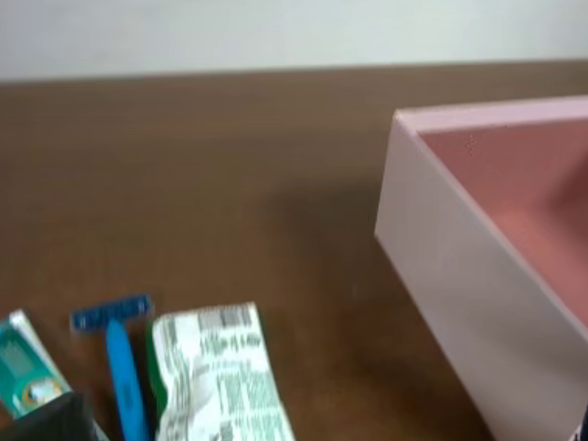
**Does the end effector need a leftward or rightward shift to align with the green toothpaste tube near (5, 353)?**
Confirmed: left.

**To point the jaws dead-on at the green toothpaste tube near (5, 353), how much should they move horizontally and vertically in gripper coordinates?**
Go 164 mm to the left and 85 mm down.

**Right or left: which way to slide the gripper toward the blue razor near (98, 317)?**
It's left for the blue razor near (98, 317).

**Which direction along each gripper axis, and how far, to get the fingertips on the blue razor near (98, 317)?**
Using the gripper's own axes, the move from the fingertips to the blue razor near (98, 317) is 131 mm to the left, 85 mm down and 153 mm forward.

